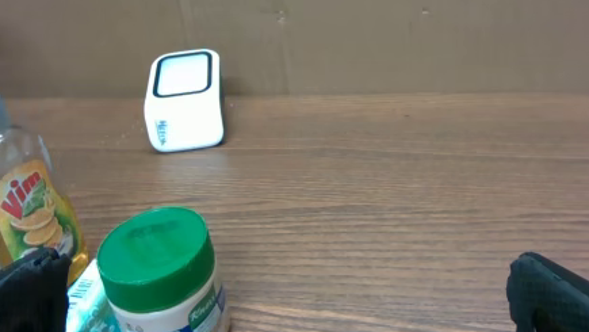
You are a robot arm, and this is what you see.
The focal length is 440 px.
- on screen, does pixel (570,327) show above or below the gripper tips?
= below
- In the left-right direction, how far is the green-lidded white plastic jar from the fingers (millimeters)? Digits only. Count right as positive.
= -82
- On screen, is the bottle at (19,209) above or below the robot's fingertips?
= above
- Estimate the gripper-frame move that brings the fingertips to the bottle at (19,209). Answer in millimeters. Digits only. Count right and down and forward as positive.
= [-199, 119, 179]
